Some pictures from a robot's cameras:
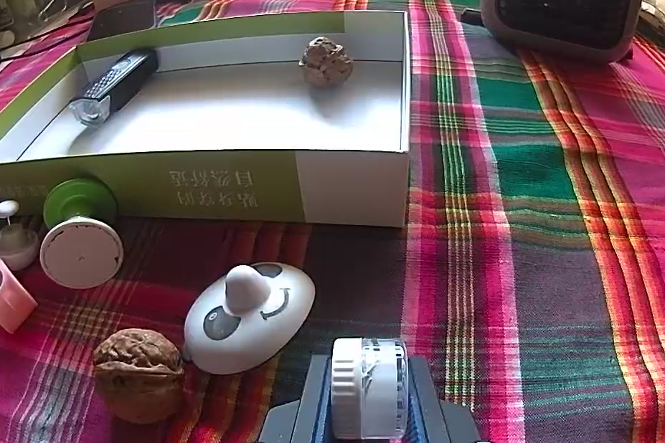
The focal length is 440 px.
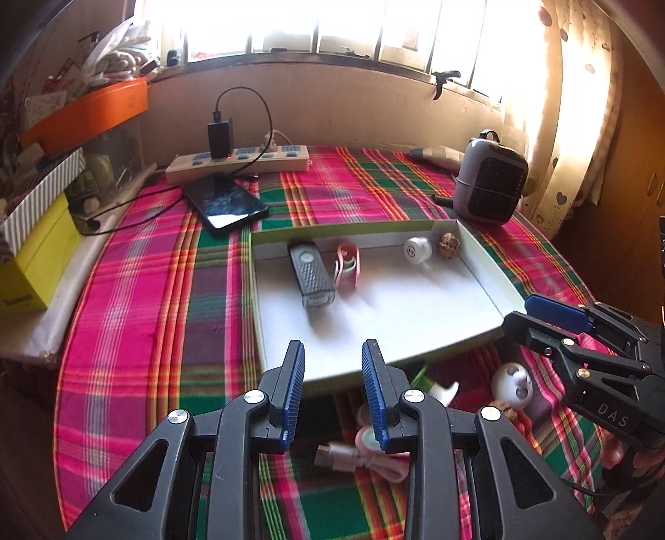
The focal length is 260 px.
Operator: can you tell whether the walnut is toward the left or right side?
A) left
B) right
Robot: B
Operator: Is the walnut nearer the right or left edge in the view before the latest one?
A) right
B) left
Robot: B
